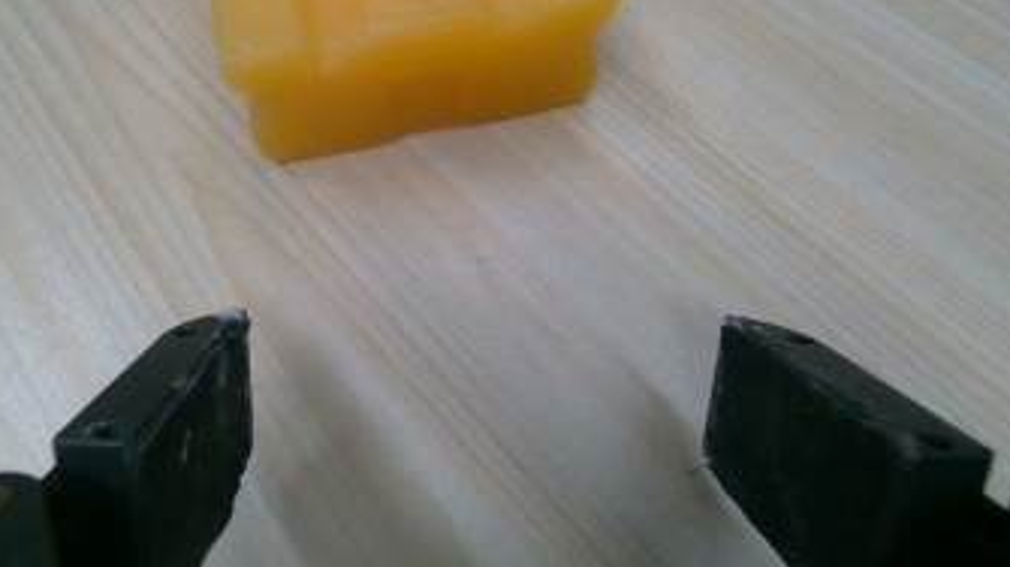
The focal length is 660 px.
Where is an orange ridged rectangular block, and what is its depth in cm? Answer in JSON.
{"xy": [390, 37], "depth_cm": 11.2}
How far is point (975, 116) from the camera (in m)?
0.136
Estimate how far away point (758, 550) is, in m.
0.108
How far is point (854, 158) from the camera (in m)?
0.133
